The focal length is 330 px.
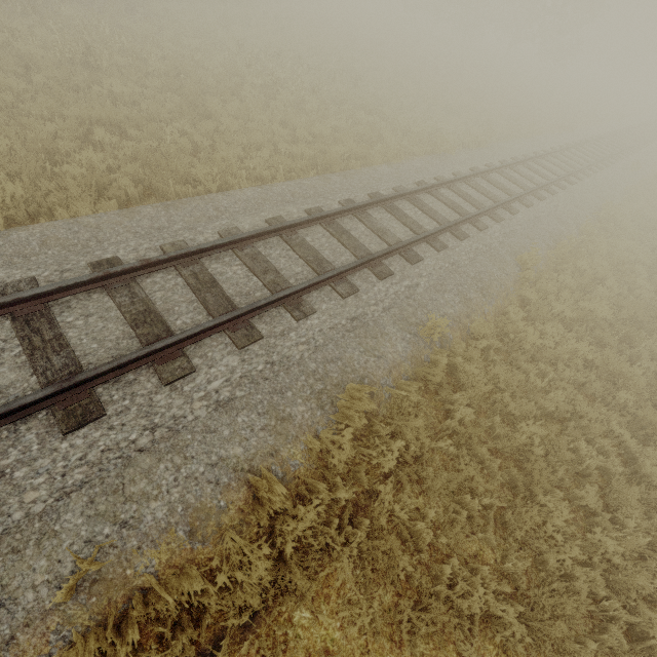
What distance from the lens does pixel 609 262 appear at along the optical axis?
33.6 ft

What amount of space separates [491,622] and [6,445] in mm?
5941

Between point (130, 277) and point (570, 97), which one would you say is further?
point (570, 97)

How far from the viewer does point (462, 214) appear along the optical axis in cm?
931

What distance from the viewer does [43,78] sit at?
8648 mm

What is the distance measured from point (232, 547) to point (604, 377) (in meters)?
7.96

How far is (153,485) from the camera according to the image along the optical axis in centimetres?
363

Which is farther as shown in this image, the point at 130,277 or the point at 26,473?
the point at 130,277

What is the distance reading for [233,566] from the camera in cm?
365

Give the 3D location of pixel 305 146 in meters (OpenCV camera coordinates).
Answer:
(-0.73, -5.72, 10.31)

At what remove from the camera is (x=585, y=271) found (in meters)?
9.88

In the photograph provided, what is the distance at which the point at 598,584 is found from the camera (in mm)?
4438

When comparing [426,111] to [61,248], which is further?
[426,111]

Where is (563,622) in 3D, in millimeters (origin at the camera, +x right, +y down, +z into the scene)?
(2784, 3490, 3898)

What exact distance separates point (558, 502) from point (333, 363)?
13.1 ft

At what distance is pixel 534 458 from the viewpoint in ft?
16.6

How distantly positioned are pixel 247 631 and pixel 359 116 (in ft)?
50.3

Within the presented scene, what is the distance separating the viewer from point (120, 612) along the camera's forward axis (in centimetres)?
317

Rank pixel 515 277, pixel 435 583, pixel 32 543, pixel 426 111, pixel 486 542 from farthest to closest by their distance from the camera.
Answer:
pixel 426 111, pixel 515 277, pixel 486 542, pixel 435 583, pixel 32 543

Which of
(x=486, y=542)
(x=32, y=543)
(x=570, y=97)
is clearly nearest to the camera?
(x=32, y=543)

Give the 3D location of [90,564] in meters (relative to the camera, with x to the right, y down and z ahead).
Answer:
(-2.18, 2.16, 3.01)
